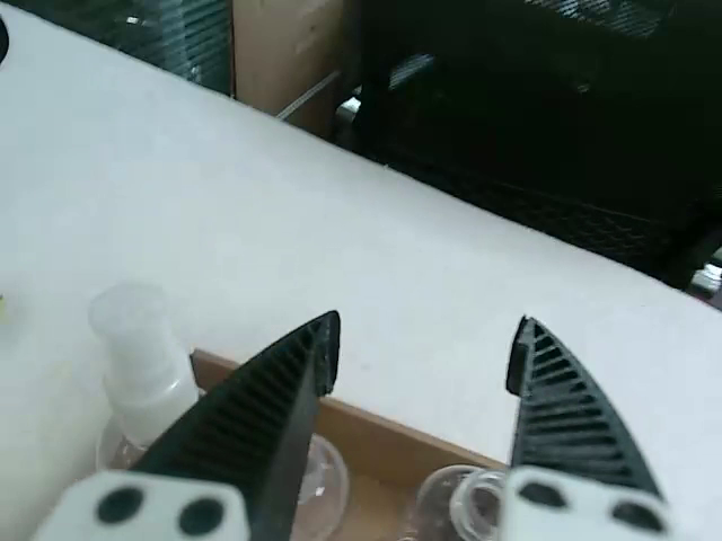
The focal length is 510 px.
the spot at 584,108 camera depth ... 0.482 m
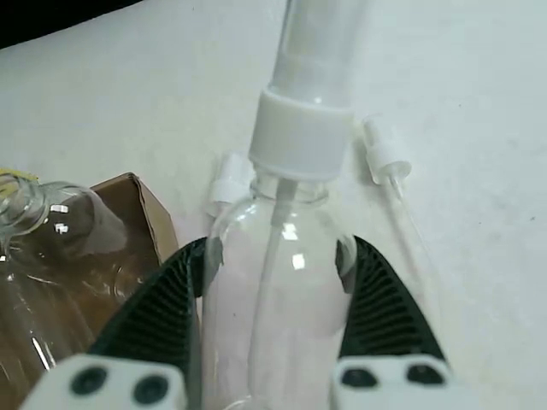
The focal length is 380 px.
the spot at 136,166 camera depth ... 0.286 m
